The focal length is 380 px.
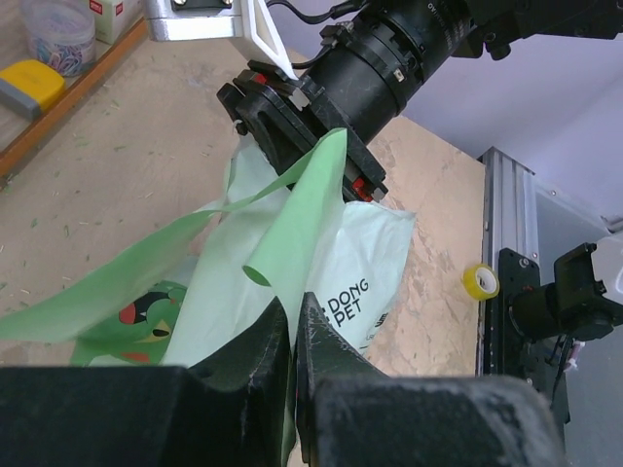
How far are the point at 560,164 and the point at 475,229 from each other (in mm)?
235

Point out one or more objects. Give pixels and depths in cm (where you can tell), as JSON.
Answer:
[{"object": "thin film", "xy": [292, 209]}, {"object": "yellow tape roll", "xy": [481, 282], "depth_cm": 50.9}]

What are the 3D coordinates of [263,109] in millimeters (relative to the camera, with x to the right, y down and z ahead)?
(-26, -63, 188)

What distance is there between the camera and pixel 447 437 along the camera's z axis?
0.03 metres

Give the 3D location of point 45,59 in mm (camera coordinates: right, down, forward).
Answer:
(-268, -175, 370)

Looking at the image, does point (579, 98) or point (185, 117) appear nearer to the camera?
point (185, 117)

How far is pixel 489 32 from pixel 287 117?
0.369 ft

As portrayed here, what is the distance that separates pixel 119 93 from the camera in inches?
16.16

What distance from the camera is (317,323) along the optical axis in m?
0.11

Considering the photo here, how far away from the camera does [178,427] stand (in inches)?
1.33

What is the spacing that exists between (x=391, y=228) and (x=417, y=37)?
10.6 cm

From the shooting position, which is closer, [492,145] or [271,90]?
[271,90]

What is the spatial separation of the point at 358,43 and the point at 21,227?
1.030 feet

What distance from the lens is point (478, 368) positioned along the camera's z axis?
1.510 ft

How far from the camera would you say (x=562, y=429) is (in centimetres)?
45.9

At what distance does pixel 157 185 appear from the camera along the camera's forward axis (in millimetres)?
386

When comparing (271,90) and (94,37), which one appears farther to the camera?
(94,37)

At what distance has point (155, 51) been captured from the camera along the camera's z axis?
45.4cm
